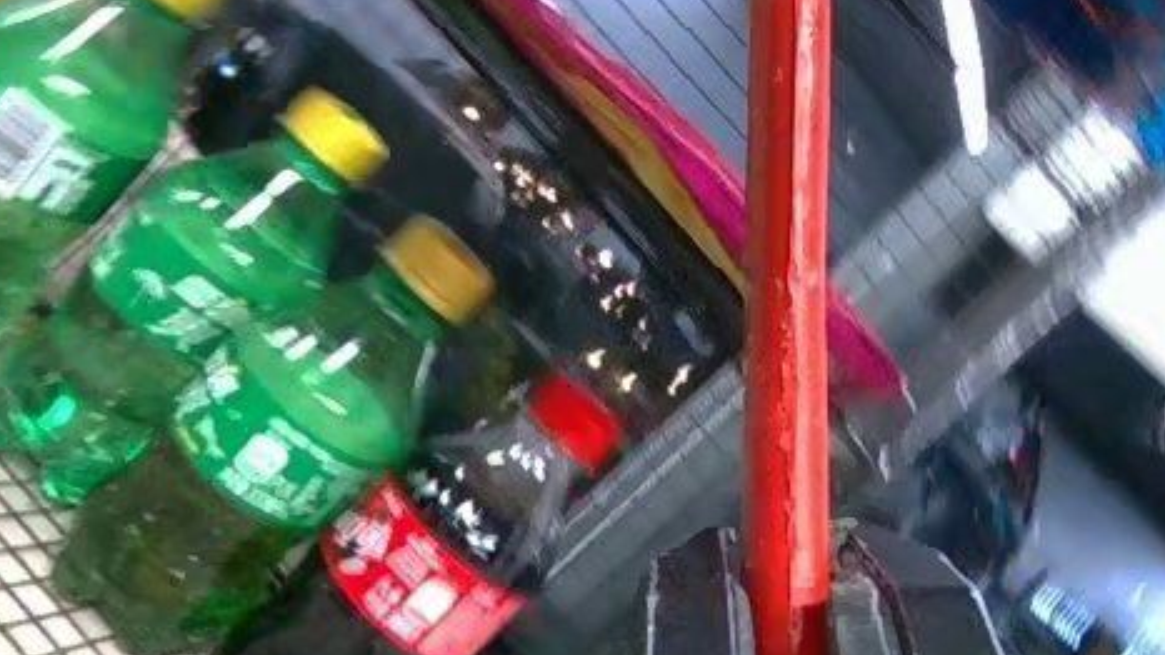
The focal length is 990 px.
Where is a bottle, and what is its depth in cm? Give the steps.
Pixel: (223, 243)
Edge pixels: (24, 450), (358, 116)
Apparent size = √((358 - 24)² + (450 - 116)²) = 472 px
Actual size ≈ 15.8 cm
Distance from the camera = focal length · actual size / apparent size = 990 · 15.8 / 472 = 33.1 cm
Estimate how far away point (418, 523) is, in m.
0.293
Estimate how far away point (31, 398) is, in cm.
32.2
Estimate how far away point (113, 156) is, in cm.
30.6
